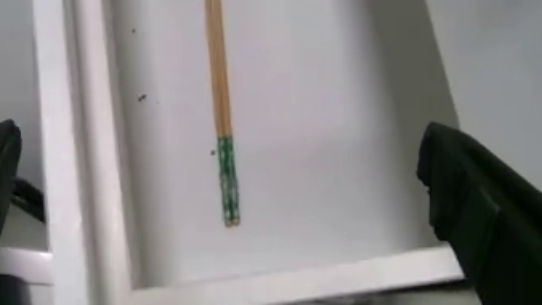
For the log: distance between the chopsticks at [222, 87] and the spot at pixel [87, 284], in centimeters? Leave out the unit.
26.3

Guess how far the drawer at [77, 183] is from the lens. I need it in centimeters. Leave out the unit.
25.8

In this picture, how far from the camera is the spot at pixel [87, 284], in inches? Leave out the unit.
9.6

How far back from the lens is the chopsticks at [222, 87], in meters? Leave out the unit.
0.471

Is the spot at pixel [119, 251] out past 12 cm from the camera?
Yep

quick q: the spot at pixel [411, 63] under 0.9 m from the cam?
Yep

